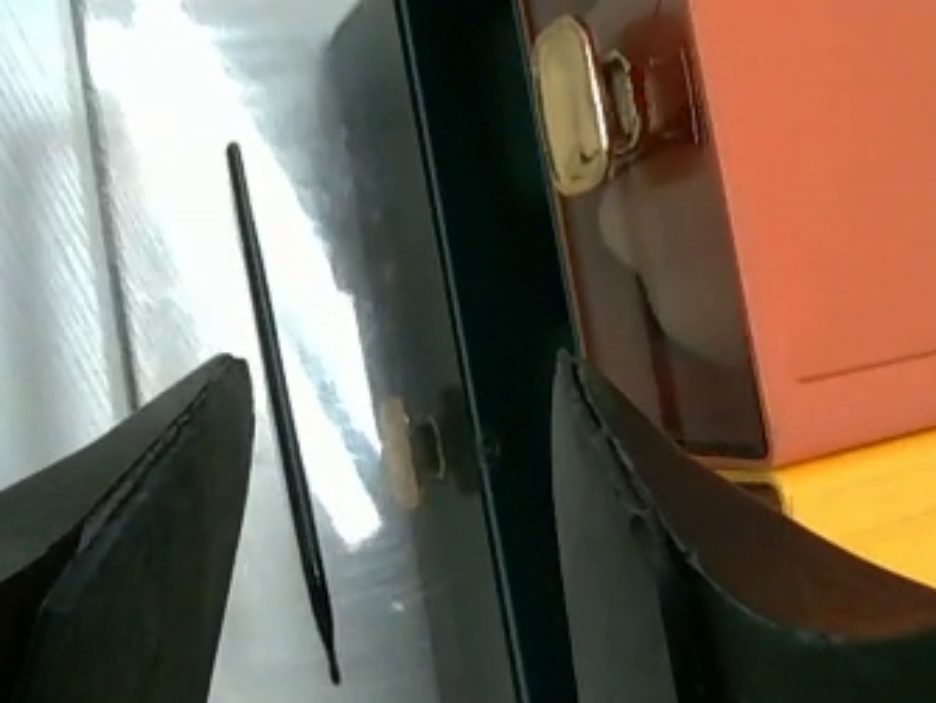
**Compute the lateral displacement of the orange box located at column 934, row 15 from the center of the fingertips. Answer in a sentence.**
To be in line with the orange box located at column 934, row 15, the fingertips should slide 11.5 cm to the right.

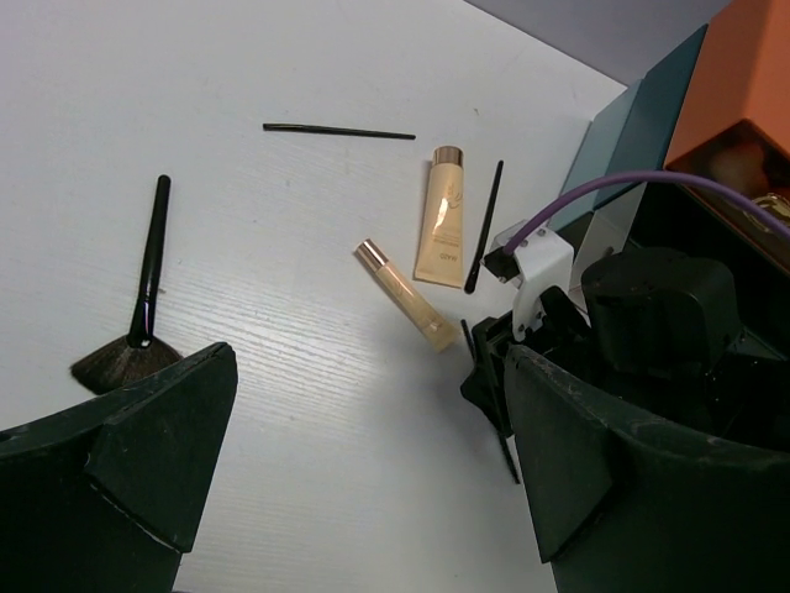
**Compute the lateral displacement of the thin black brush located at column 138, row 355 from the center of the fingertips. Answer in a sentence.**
To be in line with the thin black brush located at column 138, row 355, the fingertips should slide 18.3 cm to the left.

